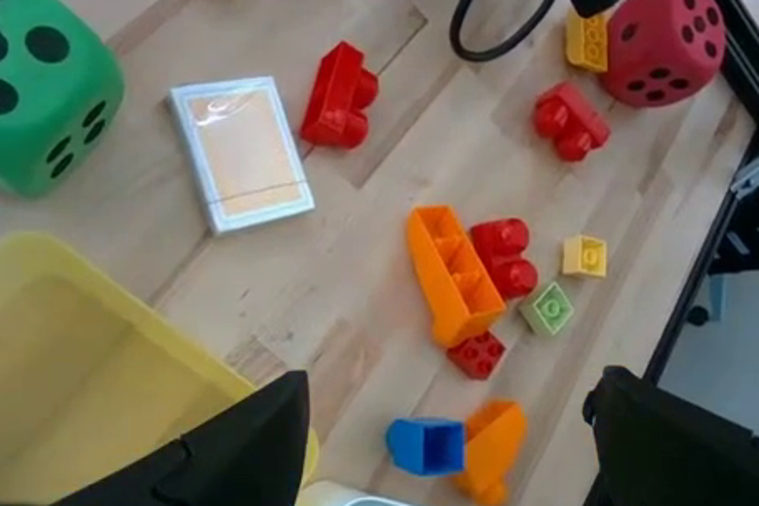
What's the sideways direction that gets the gripper clear of the green block at pixel (548,308)?
=> left
Which side of the image would the red block at pixel (348,85) move toward on its way to the green block at pixel (548,308), the left or the right?
=> right
Which direction in the image, down or up, should the green block at pixel (548,308) be moved toward the red block at pixel (348,85)?
=> up
Looking at this image, if the gripper moves 9 inches forward, will the fingertips stop short of the green block at pixel (548,308)? (yes/no)
=> Yes.
